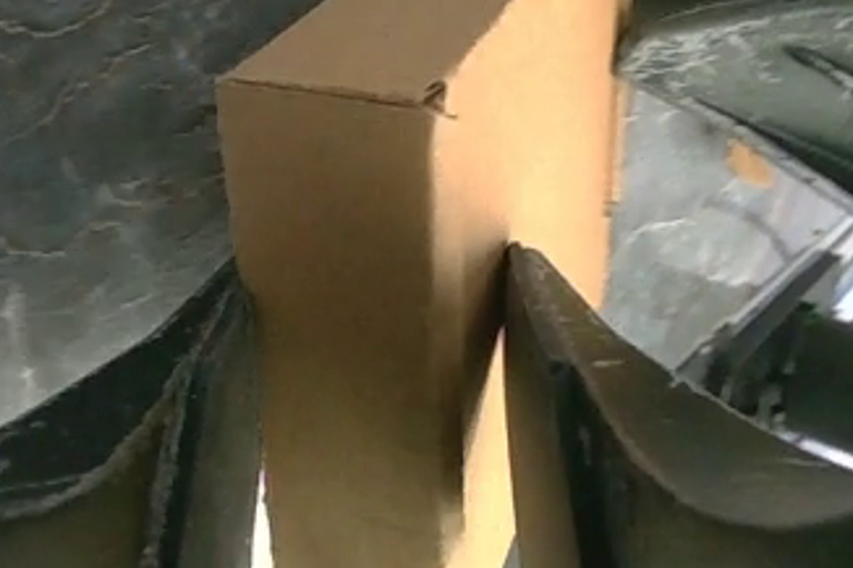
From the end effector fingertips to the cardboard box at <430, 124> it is 1.9 in.
